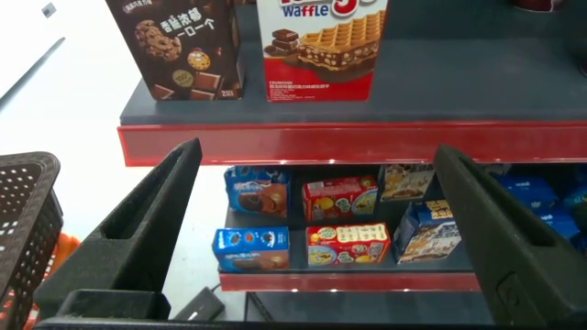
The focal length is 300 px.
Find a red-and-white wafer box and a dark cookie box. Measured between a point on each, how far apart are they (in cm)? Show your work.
Red-and-white wafer box: at (321, 46), depth ≈ 23.0 cm
Dark cookie box: at (179, 46), depth ≈ 22.7 cm
Difference across the image ≈ 10.8 cm
Depth difference = 23.0 - 22.7 = 0.3 cm
Straight-line distance = √(difference across the image² + depth difference²) = √(10.8² + 0.3²) = 10.8 cm
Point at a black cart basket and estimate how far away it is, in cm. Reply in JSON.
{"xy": [23, 229], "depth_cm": 26.2}
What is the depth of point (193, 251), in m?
0.988
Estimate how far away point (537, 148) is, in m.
0.264
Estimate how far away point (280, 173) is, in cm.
51.1
